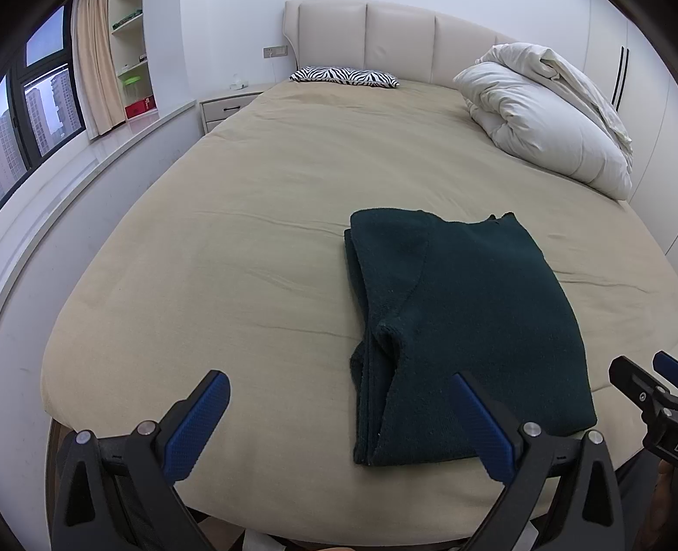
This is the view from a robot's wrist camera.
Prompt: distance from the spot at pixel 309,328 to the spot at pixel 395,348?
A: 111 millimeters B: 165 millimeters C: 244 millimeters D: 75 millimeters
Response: D

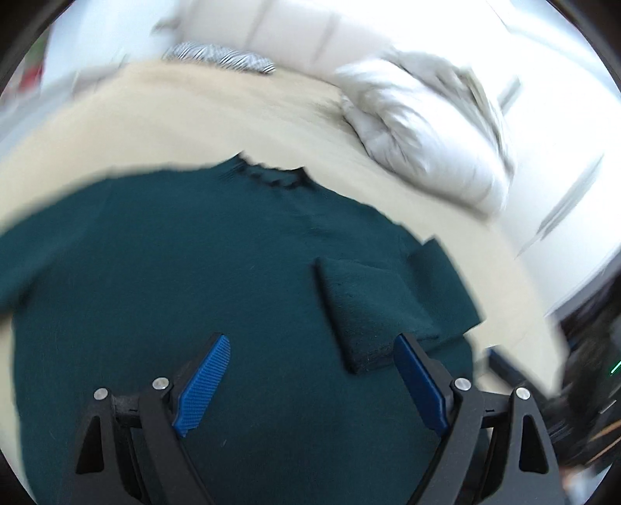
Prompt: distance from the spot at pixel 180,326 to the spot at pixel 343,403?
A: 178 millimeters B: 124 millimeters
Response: B

